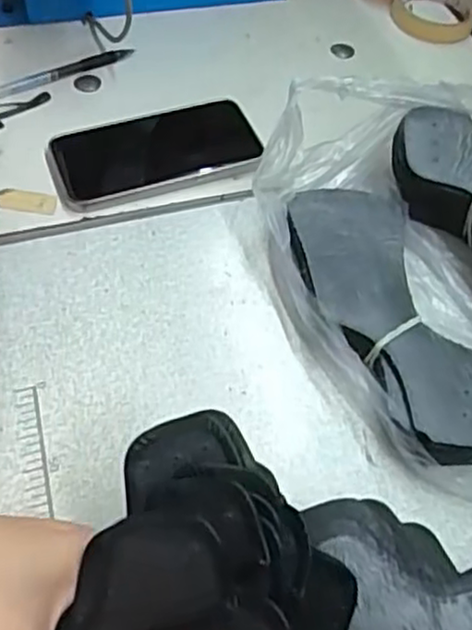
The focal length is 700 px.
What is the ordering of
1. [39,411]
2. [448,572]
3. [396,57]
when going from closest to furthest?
[448,572]
[39,411]
[396,57]

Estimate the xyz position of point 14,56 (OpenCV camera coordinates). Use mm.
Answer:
(-204, -236, 615)

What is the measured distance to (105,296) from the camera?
0.47 meters

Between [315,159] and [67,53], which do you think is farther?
[67,53]

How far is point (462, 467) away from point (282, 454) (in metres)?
0.10

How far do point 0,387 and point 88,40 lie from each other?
13.65 inches

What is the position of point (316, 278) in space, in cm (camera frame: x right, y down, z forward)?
(5.2, -2.4, 44.9)

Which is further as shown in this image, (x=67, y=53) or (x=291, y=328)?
(x=67, y=53)

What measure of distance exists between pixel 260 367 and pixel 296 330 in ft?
0.12

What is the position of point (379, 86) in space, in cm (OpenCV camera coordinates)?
(10.2, -16.2, 47.8)

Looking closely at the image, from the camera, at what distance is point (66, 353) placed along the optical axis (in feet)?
1.47

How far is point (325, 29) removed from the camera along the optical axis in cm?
67.5

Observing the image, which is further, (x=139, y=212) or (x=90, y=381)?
(x=139, y=212)

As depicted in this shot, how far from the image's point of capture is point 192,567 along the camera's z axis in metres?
0.29

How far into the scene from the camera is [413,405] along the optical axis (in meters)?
0.41

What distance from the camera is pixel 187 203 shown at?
530mm

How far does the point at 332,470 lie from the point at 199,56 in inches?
16.03

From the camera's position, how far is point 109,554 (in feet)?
0.99

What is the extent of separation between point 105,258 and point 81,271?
0.02 m

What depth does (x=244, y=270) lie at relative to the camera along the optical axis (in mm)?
494

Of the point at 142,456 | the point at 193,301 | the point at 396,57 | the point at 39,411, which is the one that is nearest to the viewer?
the point at 142,456

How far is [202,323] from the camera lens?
18.38 inches

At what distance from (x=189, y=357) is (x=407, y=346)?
0.14 metres
